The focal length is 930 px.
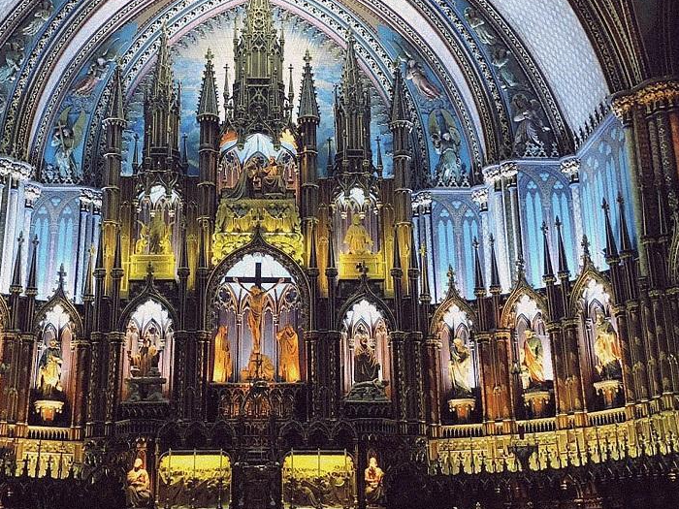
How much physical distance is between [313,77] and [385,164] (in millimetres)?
3924

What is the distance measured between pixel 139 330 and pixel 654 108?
46.7 feet

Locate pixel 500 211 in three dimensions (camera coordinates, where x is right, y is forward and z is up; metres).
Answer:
(4.64, 27.31, 1.24)

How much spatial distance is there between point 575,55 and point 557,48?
93cm

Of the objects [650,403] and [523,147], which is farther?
[523,147]

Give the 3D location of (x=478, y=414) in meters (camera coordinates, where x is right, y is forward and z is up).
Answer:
(3.67, 25.01, -4.23)

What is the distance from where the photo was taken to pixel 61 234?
27.7m

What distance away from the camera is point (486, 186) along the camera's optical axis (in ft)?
91.9

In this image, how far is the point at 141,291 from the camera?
80.9 feet

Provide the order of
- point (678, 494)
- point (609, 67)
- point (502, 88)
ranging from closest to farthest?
point (678, 494), point (609, 67), point (502, 88)

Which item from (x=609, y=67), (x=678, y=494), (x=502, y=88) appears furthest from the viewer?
(x=502, y=88)

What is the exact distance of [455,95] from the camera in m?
29.5

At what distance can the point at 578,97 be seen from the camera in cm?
2611

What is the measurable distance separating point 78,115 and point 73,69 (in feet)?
4.80

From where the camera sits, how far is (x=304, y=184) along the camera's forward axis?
26.1m

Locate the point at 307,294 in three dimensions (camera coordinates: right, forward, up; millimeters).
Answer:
(-855, 25006, -1065)

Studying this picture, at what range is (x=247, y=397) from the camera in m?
24.2

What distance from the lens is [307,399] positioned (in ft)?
79.7

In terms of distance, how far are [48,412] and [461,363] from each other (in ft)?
36.0

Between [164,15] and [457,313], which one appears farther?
[164,15]

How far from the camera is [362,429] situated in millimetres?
23753

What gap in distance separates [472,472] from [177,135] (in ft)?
40.9
